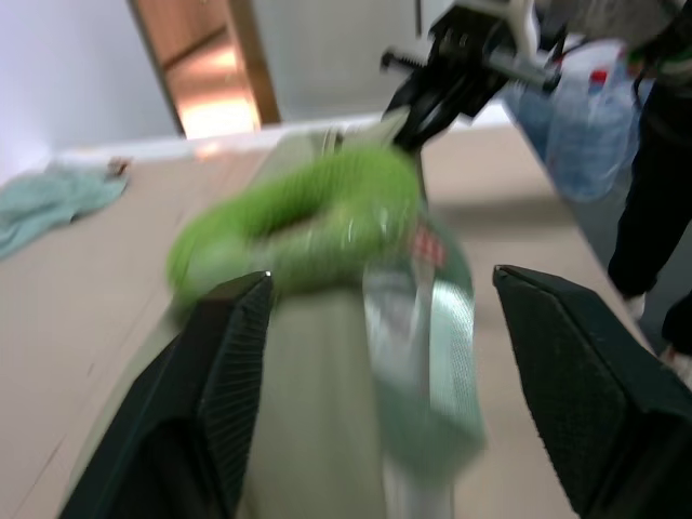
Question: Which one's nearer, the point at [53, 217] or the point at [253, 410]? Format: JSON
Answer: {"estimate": "point at [253, 410]"}

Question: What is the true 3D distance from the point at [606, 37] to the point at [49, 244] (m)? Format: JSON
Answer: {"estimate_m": 0.602}

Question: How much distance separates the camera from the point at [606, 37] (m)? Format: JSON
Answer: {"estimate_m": 0.287}

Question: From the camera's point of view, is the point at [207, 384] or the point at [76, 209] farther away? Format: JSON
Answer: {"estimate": "point at [76, 209]"}

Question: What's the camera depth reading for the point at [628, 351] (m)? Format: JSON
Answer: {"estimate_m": 0.063}

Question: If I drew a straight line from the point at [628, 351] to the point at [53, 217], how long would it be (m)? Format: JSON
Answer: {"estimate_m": 0.629}

